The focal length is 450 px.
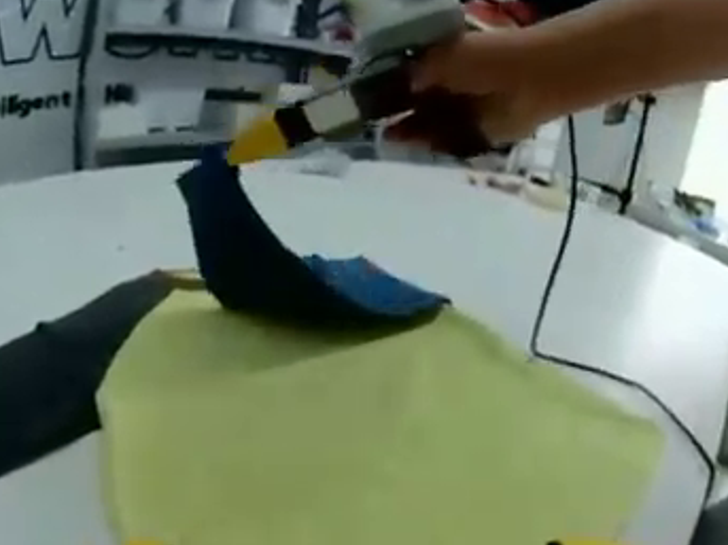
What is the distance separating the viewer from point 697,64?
0.706 ft

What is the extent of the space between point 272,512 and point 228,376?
0.118 m

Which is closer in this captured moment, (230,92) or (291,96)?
(291,96)

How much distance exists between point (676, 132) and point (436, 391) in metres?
5.950

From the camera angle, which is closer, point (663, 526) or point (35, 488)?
point (35, 488)

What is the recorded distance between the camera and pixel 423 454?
257 mm

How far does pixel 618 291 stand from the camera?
0.662 metres

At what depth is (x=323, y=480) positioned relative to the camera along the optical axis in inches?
8.89

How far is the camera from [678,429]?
0.318 meters

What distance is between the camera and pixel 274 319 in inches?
14.80

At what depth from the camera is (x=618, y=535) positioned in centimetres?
20.6

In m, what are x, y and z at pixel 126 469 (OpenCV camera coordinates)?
(-0.129, 0.101, 0.201)

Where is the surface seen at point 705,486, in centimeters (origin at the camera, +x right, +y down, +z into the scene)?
(27.3, 15.6, 25.0)

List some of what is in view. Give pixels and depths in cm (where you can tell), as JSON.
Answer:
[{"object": "black cable", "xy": [557, 261]}, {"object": "dark blue garment", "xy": [268, 261], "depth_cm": 34.2}, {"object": "yellow-green sheet", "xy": [364, 495], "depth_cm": 21.9}]

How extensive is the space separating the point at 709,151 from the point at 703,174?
323 millimetres

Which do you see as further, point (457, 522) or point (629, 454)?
point (629, 454)

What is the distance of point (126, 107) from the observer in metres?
1.835

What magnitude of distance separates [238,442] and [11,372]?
186mm
